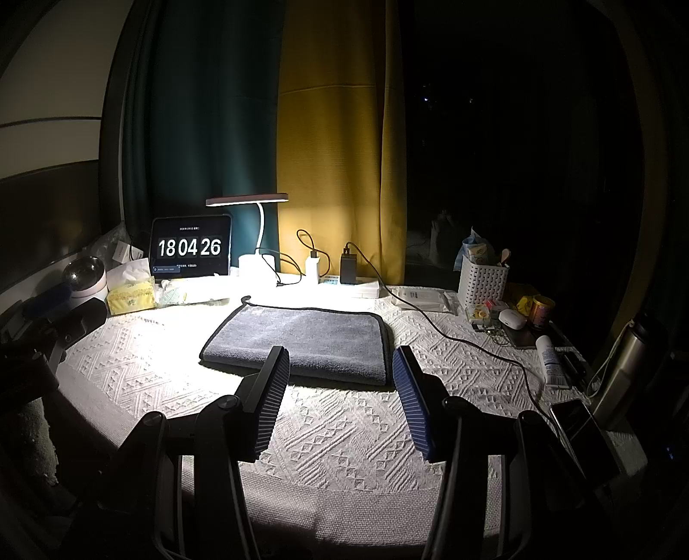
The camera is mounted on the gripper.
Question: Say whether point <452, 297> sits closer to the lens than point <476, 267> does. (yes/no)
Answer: No

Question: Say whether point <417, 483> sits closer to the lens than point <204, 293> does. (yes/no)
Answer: Yes

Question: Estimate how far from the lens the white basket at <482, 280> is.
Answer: Approximately 0.54 meters.

